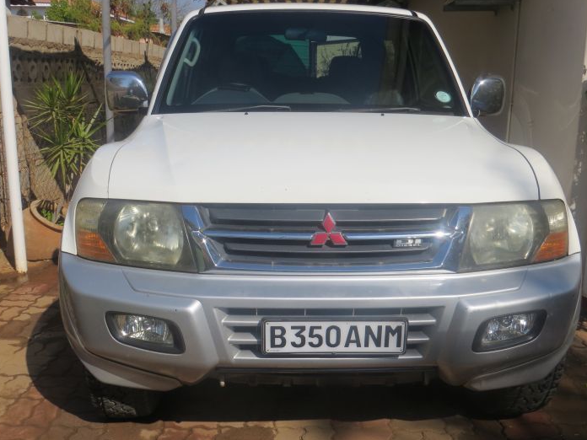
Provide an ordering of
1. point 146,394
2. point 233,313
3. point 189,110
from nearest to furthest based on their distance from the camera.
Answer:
point 233,313 < point 146,394 < point 189,110

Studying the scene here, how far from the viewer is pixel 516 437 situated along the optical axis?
298 centimetres

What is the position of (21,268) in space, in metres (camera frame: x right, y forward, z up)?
(-2.18, 5.45, -0.39)

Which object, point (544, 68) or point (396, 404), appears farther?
point (544, 68)

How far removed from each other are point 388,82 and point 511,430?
1.90 m

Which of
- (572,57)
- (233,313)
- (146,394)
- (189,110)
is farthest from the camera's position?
(572,57)

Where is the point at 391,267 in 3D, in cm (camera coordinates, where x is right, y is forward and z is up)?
(36, 247, -17)

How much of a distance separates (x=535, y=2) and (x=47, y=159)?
4673 mm

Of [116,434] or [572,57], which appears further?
[572,57]

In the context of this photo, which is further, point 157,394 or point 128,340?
point 157,394

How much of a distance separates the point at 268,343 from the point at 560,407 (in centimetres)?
169

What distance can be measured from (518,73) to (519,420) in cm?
324

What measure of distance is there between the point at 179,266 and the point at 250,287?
289 millimetres

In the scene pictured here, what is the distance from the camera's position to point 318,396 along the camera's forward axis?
3.34 m

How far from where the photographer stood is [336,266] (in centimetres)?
247

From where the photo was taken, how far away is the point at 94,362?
103 inches

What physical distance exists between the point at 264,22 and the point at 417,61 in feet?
2.99

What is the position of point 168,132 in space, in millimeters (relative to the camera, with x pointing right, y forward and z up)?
(-561, 3034, 391)

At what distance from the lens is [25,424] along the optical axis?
310 centimetres

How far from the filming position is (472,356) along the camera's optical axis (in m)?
2.47

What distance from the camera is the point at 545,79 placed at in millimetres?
4829

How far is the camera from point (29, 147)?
6.71 metres

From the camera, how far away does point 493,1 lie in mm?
5707
